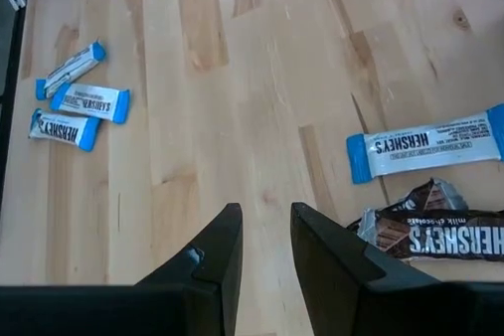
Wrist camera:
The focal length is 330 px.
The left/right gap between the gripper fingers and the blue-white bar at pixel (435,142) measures 0.106 metres right.
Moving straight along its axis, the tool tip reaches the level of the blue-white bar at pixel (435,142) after 0.092 metres.
